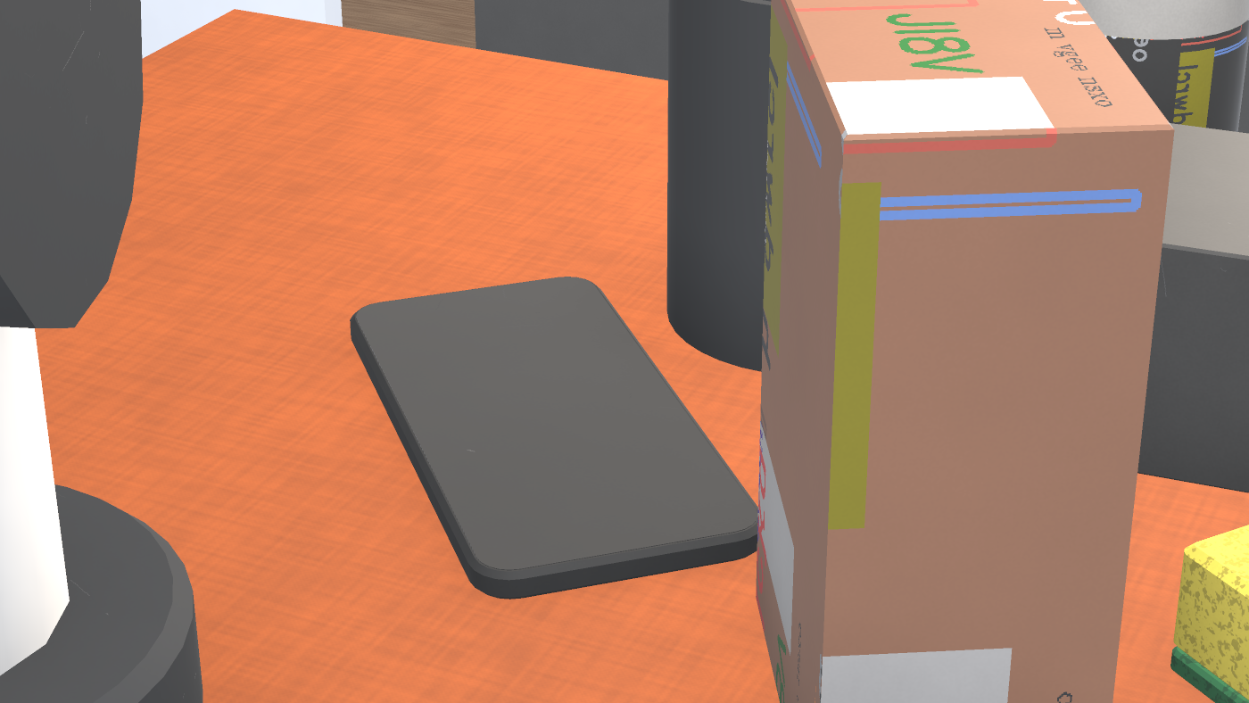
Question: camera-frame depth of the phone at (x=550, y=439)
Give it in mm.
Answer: 646

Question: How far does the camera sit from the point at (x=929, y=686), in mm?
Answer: 486

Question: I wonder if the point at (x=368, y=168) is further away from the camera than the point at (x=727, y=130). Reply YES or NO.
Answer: YES

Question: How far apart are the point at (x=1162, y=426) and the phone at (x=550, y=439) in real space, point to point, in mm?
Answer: 161

